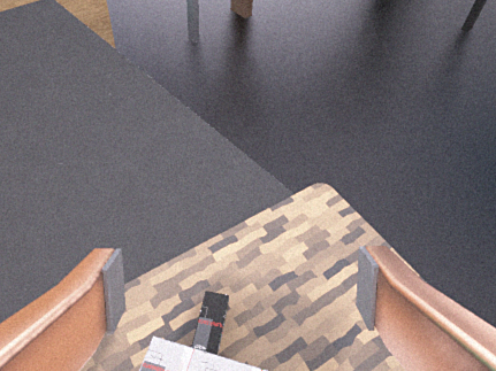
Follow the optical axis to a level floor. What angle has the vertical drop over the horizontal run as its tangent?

Roughly 51°

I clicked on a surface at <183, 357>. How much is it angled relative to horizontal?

Roughly 0°

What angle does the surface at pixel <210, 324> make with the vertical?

Roughly 90°

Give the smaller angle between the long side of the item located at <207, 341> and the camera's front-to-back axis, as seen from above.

Roughly 4°

